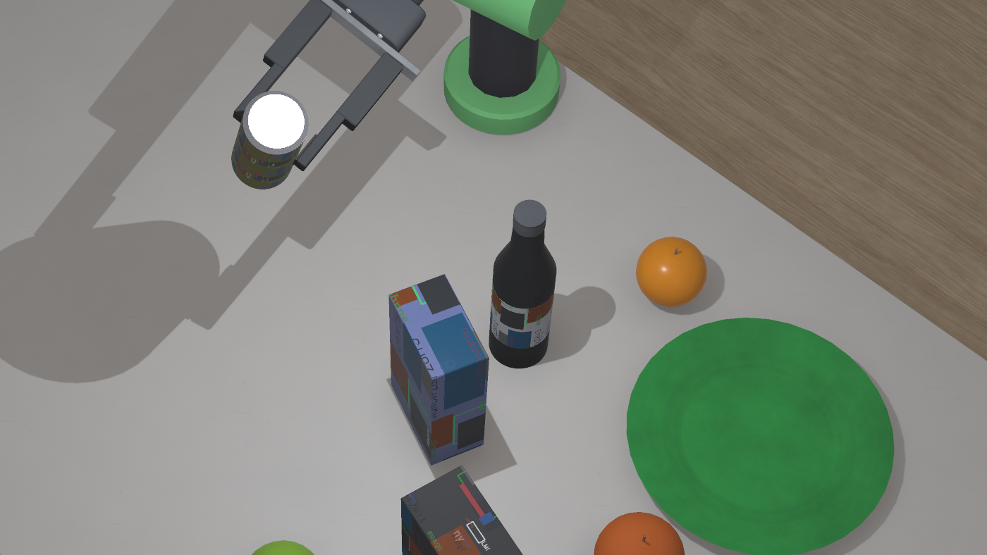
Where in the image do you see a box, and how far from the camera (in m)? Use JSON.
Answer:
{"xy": [438, 368], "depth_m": 1.594}

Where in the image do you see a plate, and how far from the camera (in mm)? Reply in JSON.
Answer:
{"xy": [760, 437], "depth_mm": 1757}

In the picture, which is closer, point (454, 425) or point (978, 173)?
point (454, 425)

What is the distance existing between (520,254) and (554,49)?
1.370 metres

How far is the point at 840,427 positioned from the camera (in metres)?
1.763

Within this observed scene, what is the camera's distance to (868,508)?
1705 mm

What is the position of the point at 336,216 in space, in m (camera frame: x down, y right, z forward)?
(-0.064, -0.165, 1.886)

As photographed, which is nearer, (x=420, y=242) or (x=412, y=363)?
(x=412, y=363)

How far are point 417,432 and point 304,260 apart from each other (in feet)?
0.787

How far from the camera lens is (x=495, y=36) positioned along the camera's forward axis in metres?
1.852

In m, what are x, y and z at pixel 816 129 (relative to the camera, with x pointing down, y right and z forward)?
(-0.239, 0.523, 2.895)

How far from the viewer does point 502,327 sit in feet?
5.707

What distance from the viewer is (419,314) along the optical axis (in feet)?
5.328

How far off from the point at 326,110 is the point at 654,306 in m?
0.426

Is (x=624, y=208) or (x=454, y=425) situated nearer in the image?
(x=454, y=425)

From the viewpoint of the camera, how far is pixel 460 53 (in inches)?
77.41

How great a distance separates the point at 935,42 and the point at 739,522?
153.6 centimetres

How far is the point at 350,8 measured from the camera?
4.967 ft

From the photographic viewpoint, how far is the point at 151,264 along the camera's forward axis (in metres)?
1.845
